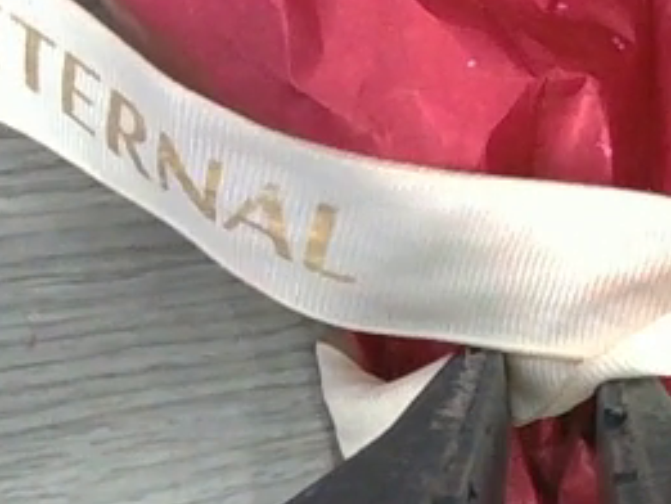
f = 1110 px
How far away does pixel (368, 34) sit from the point where this was shot? I need it in mm.
141

How far from the camera would you say pixel (608, 235) is? I need it in mm.
129

please estimate depth for pixel (464, 294)
I need it in mm.
134

Is pixel (224, 232) nearer the camera than pixel (32, 194), or is it the reverse?
pixel (224, 232)

